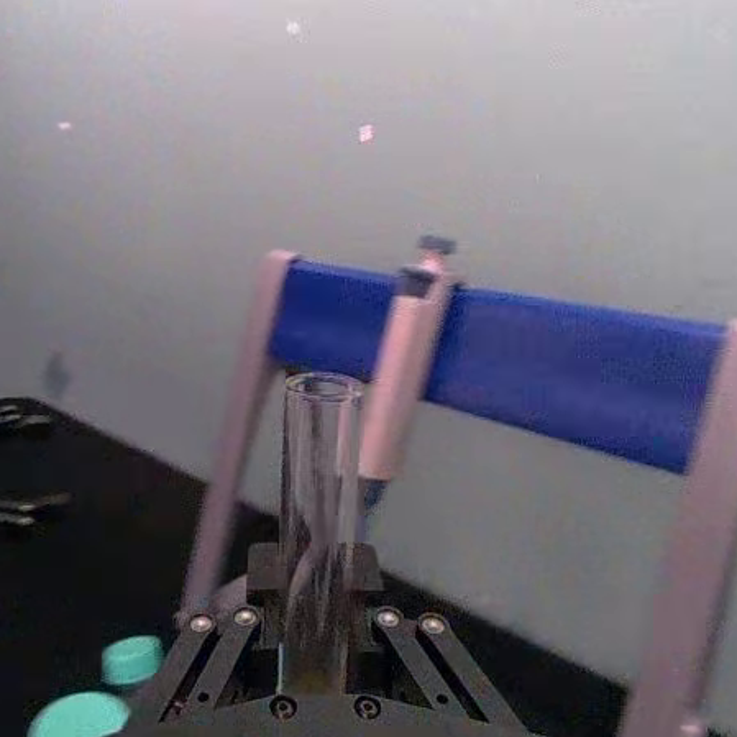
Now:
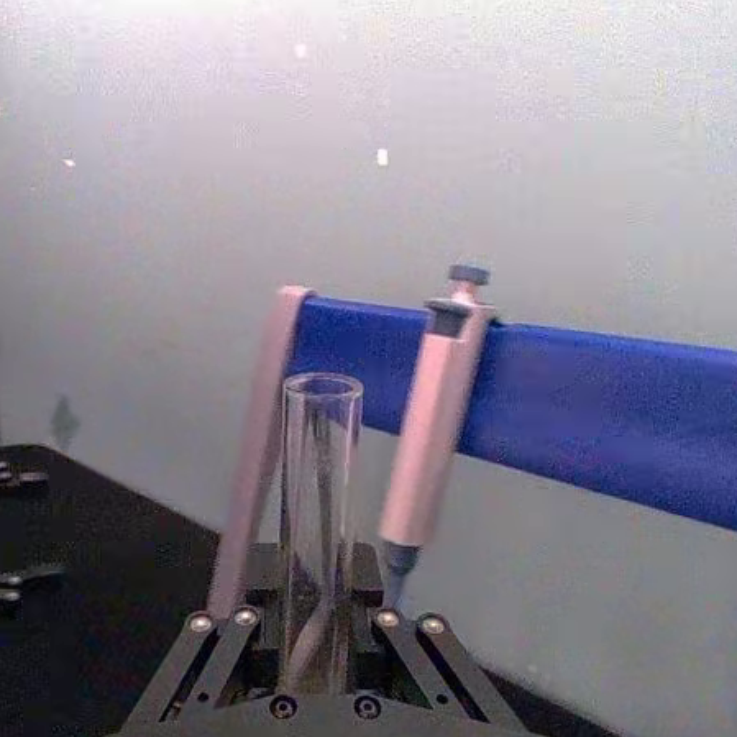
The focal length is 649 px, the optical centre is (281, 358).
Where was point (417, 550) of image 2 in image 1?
[386, 483]
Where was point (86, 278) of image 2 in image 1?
[80, 237]
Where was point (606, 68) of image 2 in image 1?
[567, 62]
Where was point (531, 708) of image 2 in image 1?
[480, 626]
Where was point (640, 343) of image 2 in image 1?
[577, 308]
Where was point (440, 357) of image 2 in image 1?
[409, 316]
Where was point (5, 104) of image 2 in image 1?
[0, 63]
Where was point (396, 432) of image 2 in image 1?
[368, 381]
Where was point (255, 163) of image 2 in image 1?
[246, 133]
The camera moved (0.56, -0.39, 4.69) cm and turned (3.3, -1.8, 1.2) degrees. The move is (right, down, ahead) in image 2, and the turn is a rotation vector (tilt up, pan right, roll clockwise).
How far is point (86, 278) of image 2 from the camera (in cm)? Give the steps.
Same point in image 1: (80, 237)
Lens distortion: small
With the camera's turn undone = (80, 237) rotated by (-3.3, 1.8, -1.2) degrees = (102, 280)
Parallax in x = 102 - 86 = 16 px
Pixels from centre = 102 - 281 = -179 px
Depth = (focal length * move right - pixels from centre * move ahead) / parallax = (649 * 0.56 - (-179) * 4.69) / 16 = (363.44 - (-839.51)) / 16 = 1202.95 / 16 = 75.2 cm
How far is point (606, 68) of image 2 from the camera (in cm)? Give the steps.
Same point in image 1: (567, 62)
Lens distortion: small
With the camera's turn undone = (567, 62) rotated by (-3.3, 1.8, -1.2) degrees = (578, 96)
Parallax in x = 578 - 606 = -28 px
Pixels from centre = 578 - 281 = 297 px
Depth = (focal length * move right - pixels from centre * move ahead) / parallax = (649 * 0.56 - 297 * 4.69) / (-28) = (363.44 - 1392.93) / (-28) = -1029.49 / (-28) = 36.8 cm
